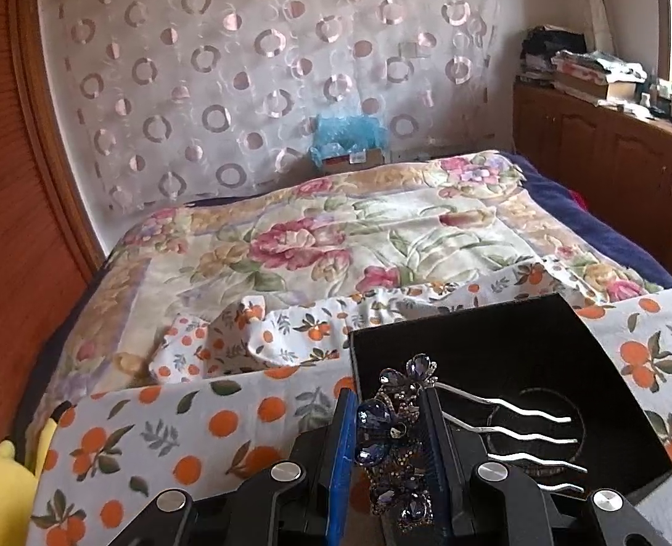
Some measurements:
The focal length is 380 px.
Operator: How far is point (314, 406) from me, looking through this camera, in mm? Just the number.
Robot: 231
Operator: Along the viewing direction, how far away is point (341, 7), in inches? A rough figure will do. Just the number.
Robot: 60
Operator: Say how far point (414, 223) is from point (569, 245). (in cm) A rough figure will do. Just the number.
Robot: 41
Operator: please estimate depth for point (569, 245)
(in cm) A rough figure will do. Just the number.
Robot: 80
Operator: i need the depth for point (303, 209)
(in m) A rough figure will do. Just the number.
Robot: 1.17
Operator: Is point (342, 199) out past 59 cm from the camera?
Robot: Yep.
